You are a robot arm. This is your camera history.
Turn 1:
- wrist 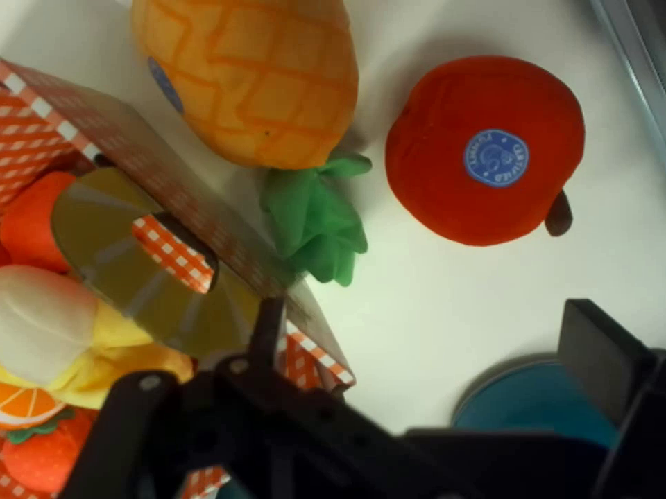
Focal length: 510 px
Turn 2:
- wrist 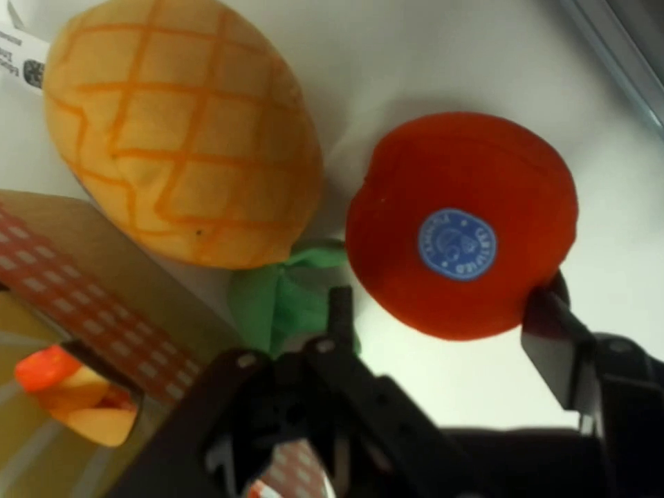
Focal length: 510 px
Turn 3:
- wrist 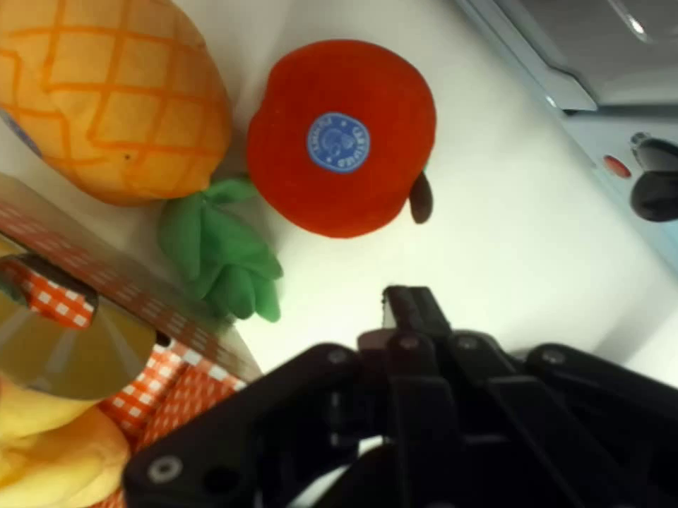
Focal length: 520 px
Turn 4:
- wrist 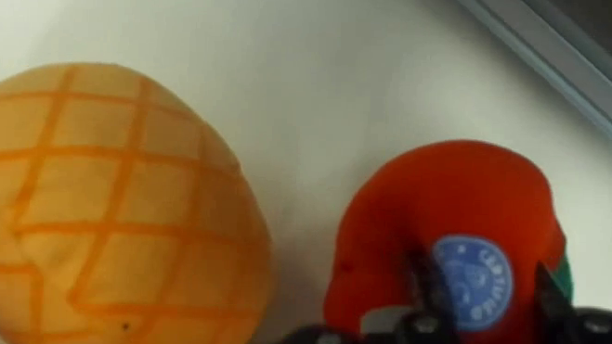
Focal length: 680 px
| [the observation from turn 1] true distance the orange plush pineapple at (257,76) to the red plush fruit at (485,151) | 3.5 inches |
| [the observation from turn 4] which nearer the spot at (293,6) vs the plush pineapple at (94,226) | the plush pineapple at (94,226) |
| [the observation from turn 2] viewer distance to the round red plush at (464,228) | 6.1 inches |
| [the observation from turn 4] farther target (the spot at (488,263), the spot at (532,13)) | the spot at (532,13) |
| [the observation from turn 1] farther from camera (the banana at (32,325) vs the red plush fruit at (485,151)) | the banana |
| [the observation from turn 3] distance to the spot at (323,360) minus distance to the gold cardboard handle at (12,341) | -1.0 inches |
